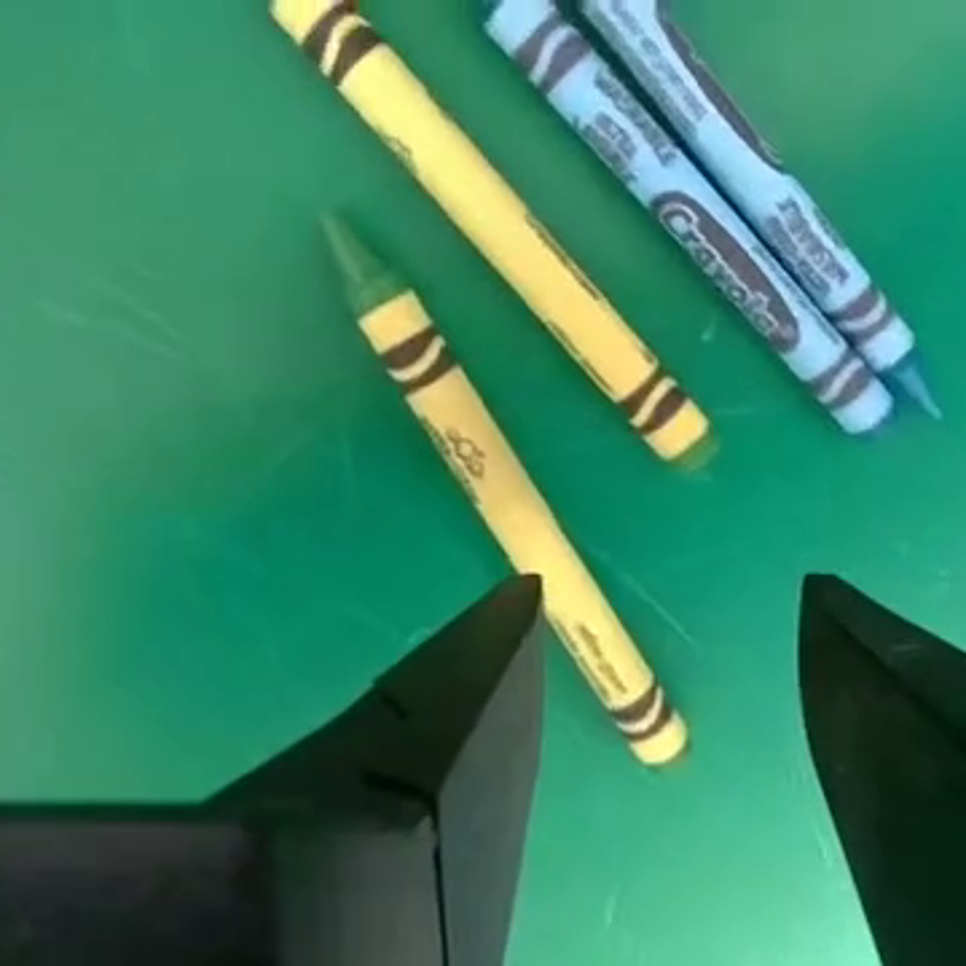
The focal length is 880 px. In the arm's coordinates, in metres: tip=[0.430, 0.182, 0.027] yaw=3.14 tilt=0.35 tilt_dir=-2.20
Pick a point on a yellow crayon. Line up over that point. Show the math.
Yellow crayon: pixel (406, 339)
Where the gripper would land: (640, 589)
Offset right in the image ≈ -0.034 m
Offset up in the image ≈ 0.036 m
Image right, in the arm's axes = (cos(yaw), sin(yaw)) = (cos(3.14), sin(3.14)) = (-1.000, 0.002)
Image up, in the arm's axes = (-sin(yaw), cos(yaw)) = (-0.002, -1.000)
Move = offset right * image right + offset up * image up = -0.034 * (-1.000, 0.002) + 0.036 * (-0.002, -1.000) = (0.034, -0.036) m
New position = tip + move = (0.430, 0.182) + (0.034, -0.036) = (0.464, 0.146) m
Distance to move = sqrt(0.034^2 + (-0.036)^2) = 0.050 m
Lined up to begin with (within 0.02 m)? 0.050 >= 0.02, so no
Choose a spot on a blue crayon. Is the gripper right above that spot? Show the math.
Blue crayon: pixel (554, 55)
Where the gripper would land: (640, 589)
Offset right in the image ≈ -0.015 m
Offset up in the image ≈ 0.072 m
Image right, in the arm's axes = (cos(yaw), sin(yaw)) = (cos(3.14), sin(3.14)) = (-1.000, 0.002)
Image up, in the arm's axes = (-sin(yaw), cos(yaw)) = (-0.002, -1.000)
Move = offset right * image right + offset up * image up = -0.015 * (-1.000, 0.002) + 0.072 * (-0.002, -1.000) = (0.015, -0.072) m
New position = tip + move = (0.430, 0.182) + (0.015, -0.072) = (0.445, 0.110) m
Distance to move = sqrt(0.015^2 + (-0.072)^2) = 0.074 m
Lined up (within 0.02 m)? 0.074 >= 0.02, so no
